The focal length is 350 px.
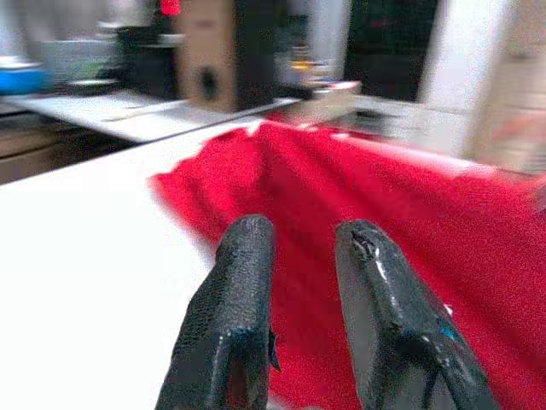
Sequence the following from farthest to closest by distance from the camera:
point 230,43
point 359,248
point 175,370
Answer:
1. point 230,43
2. point 359,248
3. point 175,370

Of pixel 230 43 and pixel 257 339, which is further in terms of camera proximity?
pixel 230 43

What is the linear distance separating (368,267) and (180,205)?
1.393 feet

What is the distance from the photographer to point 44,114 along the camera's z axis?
0.899m

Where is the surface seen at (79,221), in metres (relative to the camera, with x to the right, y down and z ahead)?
(-0.262, 0.022, 0.465)

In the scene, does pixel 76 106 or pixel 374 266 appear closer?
pixel 374 266

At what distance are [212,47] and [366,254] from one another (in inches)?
37.38

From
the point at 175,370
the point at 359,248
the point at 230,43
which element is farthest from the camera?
the point at 230,43

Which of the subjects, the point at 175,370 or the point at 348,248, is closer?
the point at 175,370

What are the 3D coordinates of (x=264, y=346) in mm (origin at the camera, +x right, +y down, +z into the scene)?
(-2, 25, 61)

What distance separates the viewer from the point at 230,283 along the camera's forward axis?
0.066 metres

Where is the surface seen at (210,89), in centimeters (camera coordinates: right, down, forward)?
(-17.5, -32.1, 95.6)

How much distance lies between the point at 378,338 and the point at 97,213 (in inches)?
19.61

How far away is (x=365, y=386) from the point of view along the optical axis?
6.8cm

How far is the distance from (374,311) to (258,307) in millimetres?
22

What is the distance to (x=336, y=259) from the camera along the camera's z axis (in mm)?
95

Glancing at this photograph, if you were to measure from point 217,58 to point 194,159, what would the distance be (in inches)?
20.51

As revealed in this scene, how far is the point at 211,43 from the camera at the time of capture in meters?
0.903

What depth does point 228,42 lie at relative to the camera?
0.882 m

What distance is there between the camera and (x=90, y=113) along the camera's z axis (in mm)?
901

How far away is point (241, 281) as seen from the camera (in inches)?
2.61

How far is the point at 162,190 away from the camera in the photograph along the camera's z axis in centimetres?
51.0

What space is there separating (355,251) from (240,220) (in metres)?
0.032
